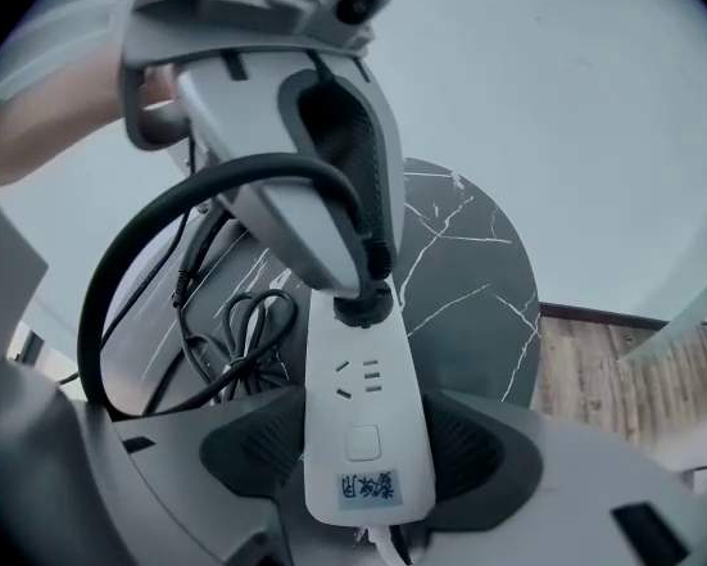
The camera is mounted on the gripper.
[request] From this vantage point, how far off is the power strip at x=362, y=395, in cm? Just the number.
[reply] 8.1
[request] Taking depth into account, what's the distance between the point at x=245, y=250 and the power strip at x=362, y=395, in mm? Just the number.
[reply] 230
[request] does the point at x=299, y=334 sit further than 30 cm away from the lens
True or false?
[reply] false
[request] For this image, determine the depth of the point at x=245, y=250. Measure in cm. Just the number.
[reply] 23.5
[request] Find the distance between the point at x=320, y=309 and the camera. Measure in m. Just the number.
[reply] 0.126
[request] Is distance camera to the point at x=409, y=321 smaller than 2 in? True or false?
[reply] false
